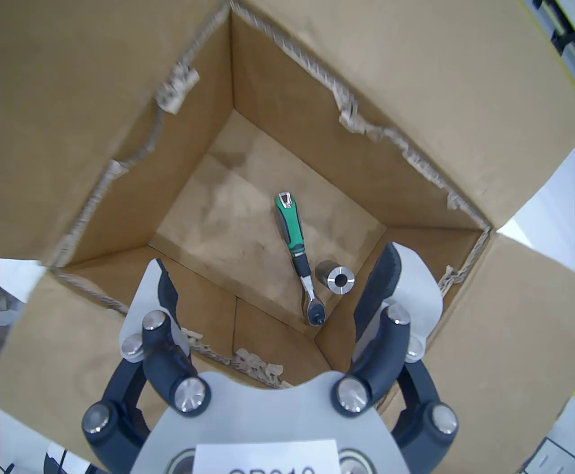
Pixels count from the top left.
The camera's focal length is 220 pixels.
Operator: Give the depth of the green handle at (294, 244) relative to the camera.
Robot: 302 millimeters
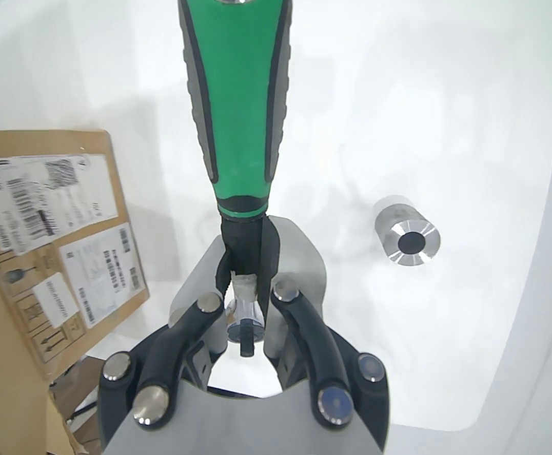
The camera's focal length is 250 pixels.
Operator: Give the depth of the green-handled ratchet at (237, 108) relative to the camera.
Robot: 68 millimeters
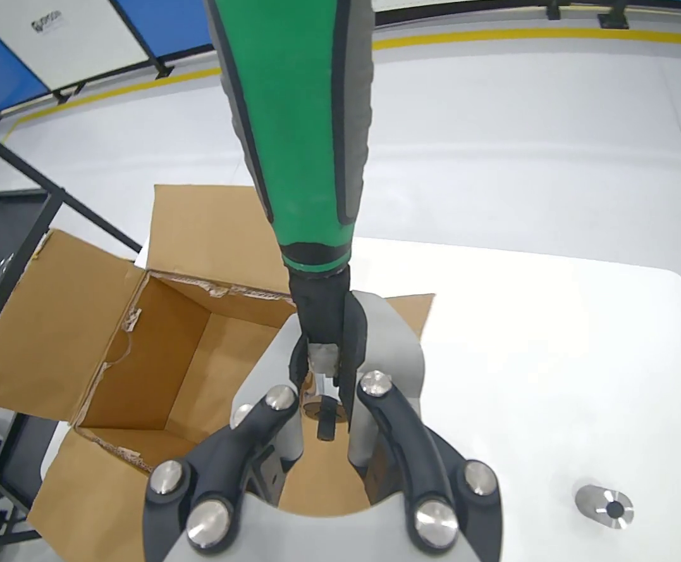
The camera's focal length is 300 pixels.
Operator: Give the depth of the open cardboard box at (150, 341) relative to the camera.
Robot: 436 millimeters
